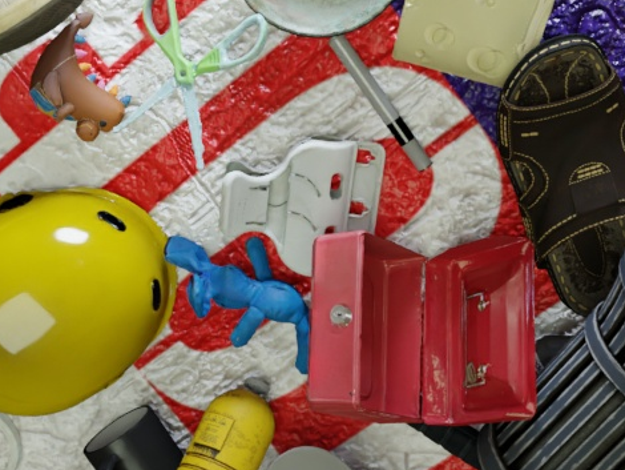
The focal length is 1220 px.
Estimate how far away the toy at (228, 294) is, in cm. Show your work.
Edges: (168, 239), (306, 373)
Physical span across the view ≈ 17.4 cm
Span in pixels = √((306 - 168)² + (373 - 239)²) = 192 px
Depth = focal length × physical span / span in pixels = 1220 × 17.4 / 192 = 110.6 cm
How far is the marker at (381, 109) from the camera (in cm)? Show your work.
Edges: (334, 35), (427, 168)
Physical span across the view ≈ 14.2 cm
Span in pixels = √((427 - 334)² + (168 - 35)²) = 162 px
Depth = focal length × physical span / span in pixels = 1220 × 14.2 / 162 = 106.9 cm
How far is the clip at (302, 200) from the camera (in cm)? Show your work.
Edges: (219, 207), (378, 207)
Physical span across the view ≈ 14.2 cm
Span in pixels = 378 - 219 = 159 px
Depth = focal length × physical span / span in pixels = 1220 × 14.2 / 159 = 109.0 cm
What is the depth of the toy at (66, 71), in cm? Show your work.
Edges: (56, 36), (92, 141)
Physical span across the view ≈ 9.9 cm
Span in pixels = √((92 - 56)² + (141 - 36)²) = 111 px
Depth = focal length × physical span / span in pixels = 1220 × 9.9 / 111 = 108.8 cm
